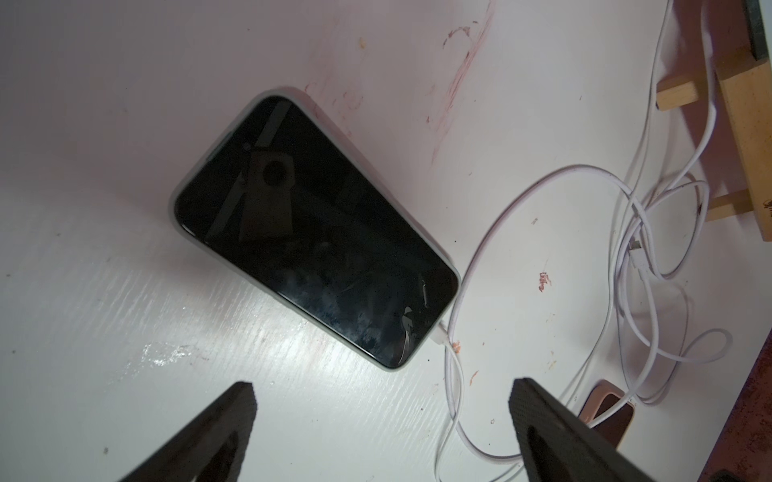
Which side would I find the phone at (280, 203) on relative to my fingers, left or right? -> Should be left.
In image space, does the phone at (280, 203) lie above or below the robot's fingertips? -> The phone at (280, 203) appears above the robot's fingertips in the photo.
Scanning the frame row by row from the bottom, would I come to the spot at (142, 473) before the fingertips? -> Yes.
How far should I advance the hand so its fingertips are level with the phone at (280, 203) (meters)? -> Approx. 0.057 metres.
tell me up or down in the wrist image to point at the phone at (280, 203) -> It has to go up to point at the phone at (280, 203).
